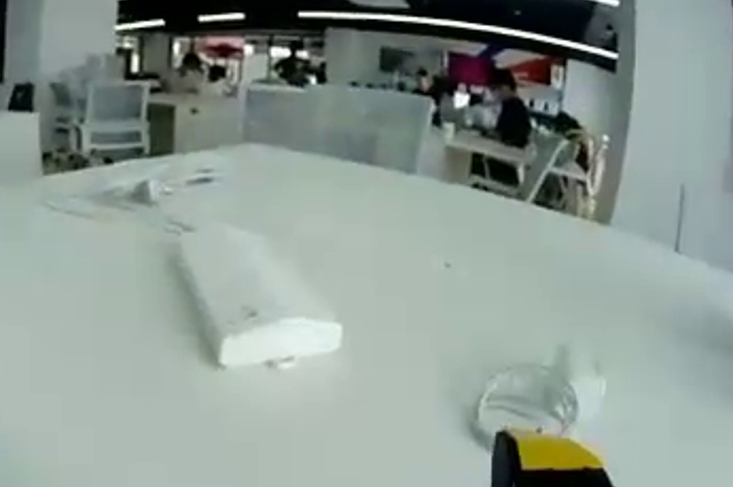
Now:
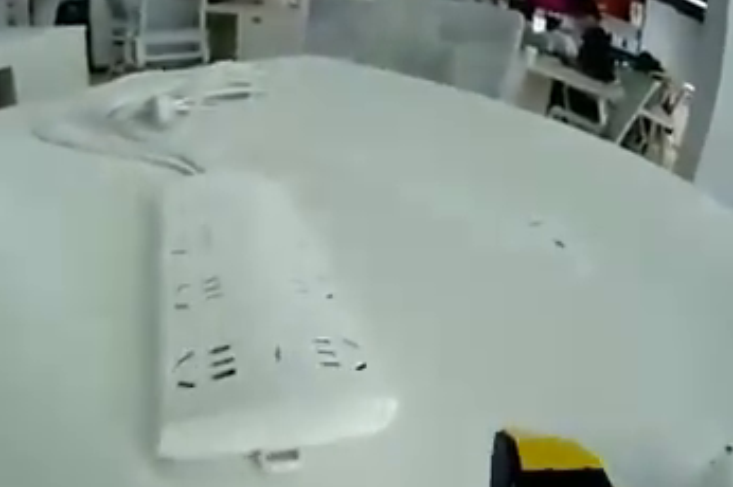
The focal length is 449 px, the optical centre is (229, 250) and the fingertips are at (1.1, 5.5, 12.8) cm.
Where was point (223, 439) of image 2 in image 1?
[254, 351]
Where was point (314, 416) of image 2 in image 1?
[299, 336]
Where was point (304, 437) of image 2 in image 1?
[295, 351]
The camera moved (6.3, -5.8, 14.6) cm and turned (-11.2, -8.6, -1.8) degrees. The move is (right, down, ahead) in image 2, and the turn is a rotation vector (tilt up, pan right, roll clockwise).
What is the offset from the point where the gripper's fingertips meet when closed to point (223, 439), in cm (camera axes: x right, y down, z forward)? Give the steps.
Same point in image 1: (254, 351)
Lens distortion: small
With the camera's turn undone = (254, 351) rotated by (11.2, 8.6, 1.8) degrees = (320, 264)
Shift in y = 264 - 439 = -175 px
Pixels from centre = 264 - 250 = 14 px
Depth = (focal length * move down - pixels from centre * move ahead) / shift = (449 * (-5.8) - 14 * 14.6) / (-175) = (-2604.2 - 204.4) / (-175) = -2808.6 / (-175) = 16.0 cm
Right of the camera ≈ -0.2 cm
Down from the camera ≈ 7.2 cm
From the fingertips = (right, down, depth) - fingertips = (-0.2, 7.2, 16.0) - (1.1, 5.5, 12.8) = (-1.3, 1.7, 3.2) cm
Would closing now pinch that exact spot? no
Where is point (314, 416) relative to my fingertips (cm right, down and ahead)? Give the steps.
Same point in image 1: (299, 336)
Lens distortion: small
With the camera's turn undone = (299, 336) rotated by (11.2, 8.6, 1.8) degrees = (367, 252)
Shift in y = 252 - 416 = -164 px
Pixels from centre = 252 - 250 = 2 px
Depth = (focal length * move down - pixels from centre * move ahead) / shift = (449 * (-5.8) - 2 * 14.6) / (-164) = (-2604.2 - 29.2) / (-164) = -2633.4 / (-164) = 16.1 cm
Right of the camera ≈ 3.2 cm
Down from the camera ≈ 6.3 cm
From the fingertips = (right, down, depth) - fingertips = (3.2, 6.3, 16.1) - (1.1, 5.5, 12.8) = (2.1, 0.8, 3.3) cm
Would closing now pinch that exact spot? no
